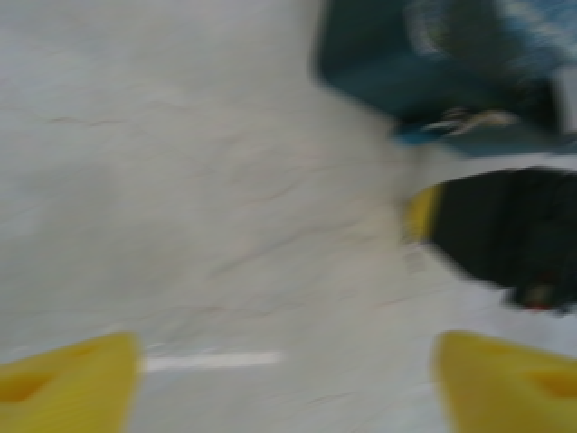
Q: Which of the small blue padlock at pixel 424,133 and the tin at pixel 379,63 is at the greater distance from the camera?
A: the small blue padlock
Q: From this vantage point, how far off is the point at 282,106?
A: about 0.199 meters
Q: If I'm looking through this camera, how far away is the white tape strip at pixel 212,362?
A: about 0.189 meters
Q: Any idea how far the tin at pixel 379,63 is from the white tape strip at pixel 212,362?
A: about 0.174 meters
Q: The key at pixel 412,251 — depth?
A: about 0.261 meters
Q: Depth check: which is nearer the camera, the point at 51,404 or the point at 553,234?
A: the point at 51,404
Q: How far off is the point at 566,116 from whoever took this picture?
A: about 0.179 meters
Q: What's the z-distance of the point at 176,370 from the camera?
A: about 0.179 meters
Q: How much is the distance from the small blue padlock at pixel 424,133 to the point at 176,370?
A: about 0.200 meters
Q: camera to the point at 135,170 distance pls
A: about 0.163 meters
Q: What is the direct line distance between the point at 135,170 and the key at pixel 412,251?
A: about 0.196 meters
